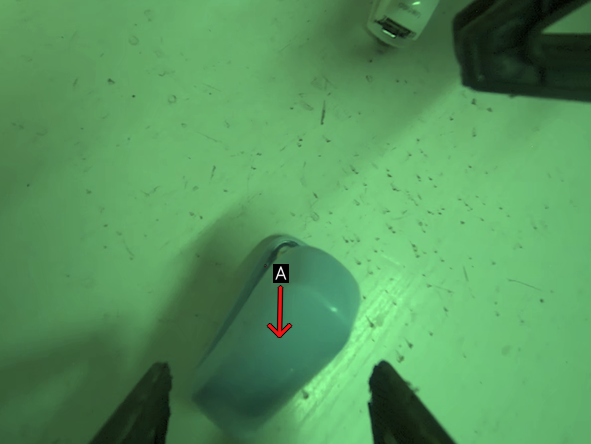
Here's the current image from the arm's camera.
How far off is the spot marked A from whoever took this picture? 0.084 meters
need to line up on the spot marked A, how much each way 0.003 meters right, then 0.019 meters up
